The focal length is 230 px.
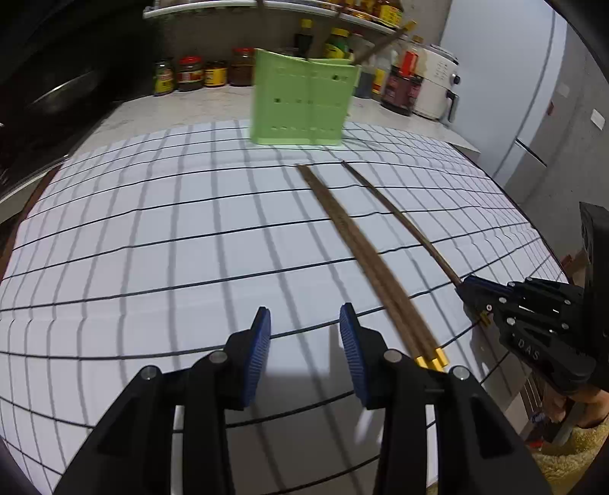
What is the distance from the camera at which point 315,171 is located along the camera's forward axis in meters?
0.265

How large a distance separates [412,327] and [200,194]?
22.2cm

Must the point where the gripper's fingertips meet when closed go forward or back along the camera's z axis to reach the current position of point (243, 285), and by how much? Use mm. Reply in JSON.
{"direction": "forward", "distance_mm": 28}

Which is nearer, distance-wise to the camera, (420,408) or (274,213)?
(420,408)

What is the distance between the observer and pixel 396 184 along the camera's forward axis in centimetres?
28.4

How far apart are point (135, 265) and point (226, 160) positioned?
167 millimetres

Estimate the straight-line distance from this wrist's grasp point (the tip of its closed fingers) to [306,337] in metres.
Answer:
0.021

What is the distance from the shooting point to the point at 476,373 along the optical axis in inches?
5.35

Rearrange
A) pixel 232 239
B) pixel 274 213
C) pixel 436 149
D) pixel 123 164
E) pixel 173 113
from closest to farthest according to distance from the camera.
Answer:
pixel 232 239 → pixel 274 213 → pixel 123 164 → pixel 173 113 → pixel 436 149

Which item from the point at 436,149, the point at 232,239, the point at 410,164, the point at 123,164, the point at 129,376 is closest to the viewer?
the point at 129,376

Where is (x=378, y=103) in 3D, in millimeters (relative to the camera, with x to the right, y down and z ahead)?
(257, -529, 657)

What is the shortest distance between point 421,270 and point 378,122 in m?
0.453

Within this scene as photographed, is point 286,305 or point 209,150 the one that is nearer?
point 286,305

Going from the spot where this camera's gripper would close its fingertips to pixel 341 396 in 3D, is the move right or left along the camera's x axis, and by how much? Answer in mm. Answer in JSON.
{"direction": "right", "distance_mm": 23}

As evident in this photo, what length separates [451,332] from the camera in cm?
15.8

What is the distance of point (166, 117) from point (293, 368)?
50.5 centimetres

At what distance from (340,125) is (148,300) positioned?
328 millimetres

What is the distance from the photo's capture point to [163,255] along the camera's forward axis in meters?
0.161

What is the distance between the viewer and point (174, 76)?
1.547 feet

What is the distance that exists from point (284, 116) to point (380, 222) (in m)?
0.192

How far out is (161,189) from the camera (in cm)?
20.7

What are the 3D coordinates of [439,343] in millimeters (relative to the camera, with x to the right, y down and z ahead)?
(105, 67, 151)

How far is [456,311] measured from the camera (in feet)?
0.561

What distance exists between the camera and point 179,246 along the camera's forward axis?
0.553 feet

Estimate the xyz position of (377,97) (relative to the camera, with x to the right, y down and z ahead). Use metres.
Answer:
(0.264, -0.571, 0.669)

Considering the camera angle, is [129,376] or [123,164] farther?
[123,164]

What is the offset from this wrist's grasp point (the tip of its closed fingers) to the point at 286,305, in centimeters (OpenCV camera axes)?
(-1.2, -0.2, 2.4)
